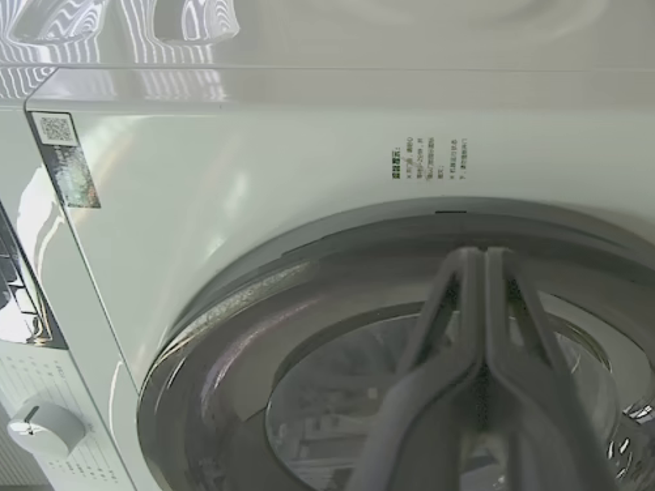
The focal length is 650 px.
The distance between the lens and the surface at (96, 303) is 47.8 centimeters.
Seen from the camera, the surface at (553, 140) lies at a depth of 34.9 centimeters.
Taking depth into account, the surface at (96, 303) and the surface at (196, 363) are 8.5 centimeters apart.
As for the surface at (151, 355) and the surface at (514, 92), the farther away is the surface at (151, 355).
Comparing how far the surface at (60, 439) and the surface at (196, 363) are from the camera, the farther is the surface at (60, 439).
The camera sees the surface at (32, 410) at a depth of 57.0 centimeters.
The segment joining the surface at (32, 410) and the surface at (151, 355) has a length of 13.1 centimeters.
